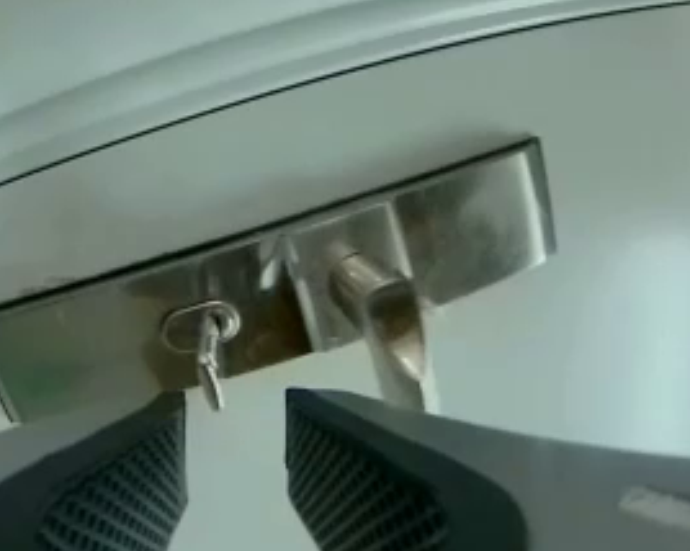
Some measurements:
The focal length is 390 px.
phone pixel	Phone not visible.
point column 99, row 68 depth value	131 mm.
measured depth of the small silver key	185 mm.
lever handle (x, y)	column 390, row 317
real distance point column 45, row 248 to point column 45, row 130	60 mm.
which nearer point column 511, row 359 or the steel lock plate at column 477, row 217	The steel lock plate at column 477, row 217.
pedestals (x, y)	Not in frame.
